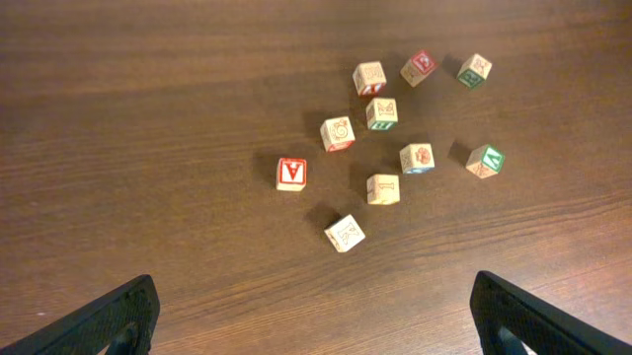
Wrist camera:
If the photo were a map with north at the top, would the red-faced cube at pixel <292, 167> be north of the Q-topped wooden cube at pixel <369, 78>?
No.
If I nudge the Q-topped wooden cube at pixel <369, 78> horizontally to decrease its separation from the gripper, does it move left or right?
Left.
